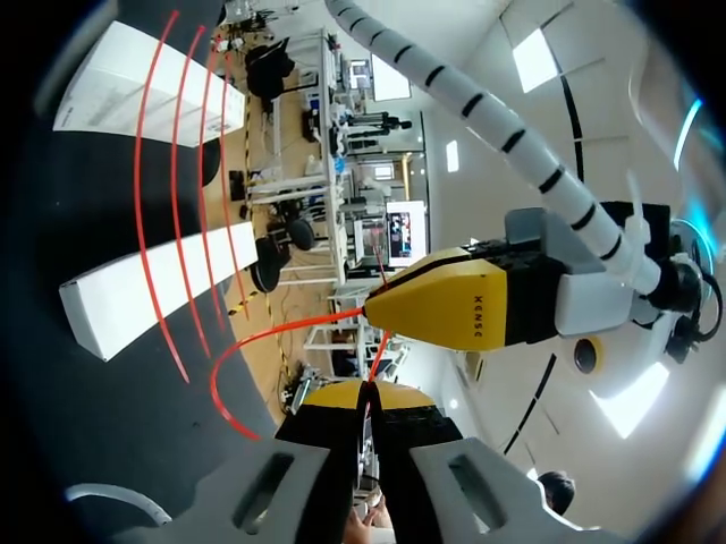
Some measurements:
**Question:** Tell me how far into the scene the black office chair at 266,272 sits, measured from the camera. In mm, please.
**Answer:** About 1274 mm

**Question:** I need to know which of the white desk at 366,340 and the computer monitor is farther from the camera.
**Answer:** The white desk

